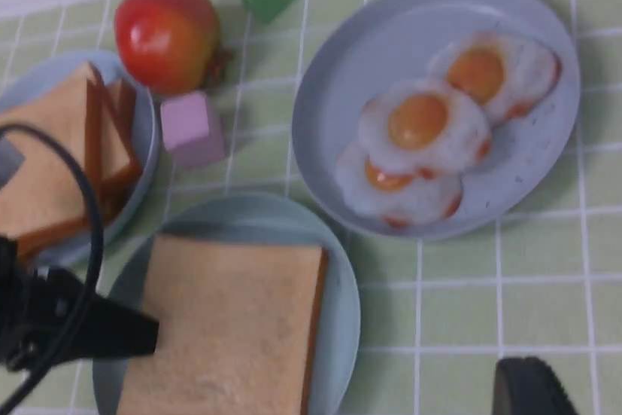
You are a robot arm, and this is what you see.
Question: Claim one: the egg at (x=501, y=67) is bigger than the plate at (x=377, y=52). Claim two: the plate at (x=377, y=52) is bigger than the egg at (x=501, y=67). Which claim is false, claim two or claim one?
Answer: Claim one.

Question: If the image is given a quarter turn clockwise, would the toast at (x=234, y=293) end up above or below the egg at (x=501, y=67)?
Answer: Above.

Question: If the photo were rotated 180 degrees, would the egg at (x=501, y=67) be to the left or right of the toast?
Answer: Left.

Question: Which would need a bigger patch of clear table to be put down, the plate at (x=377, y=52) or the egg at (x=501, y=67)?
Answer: The plate.

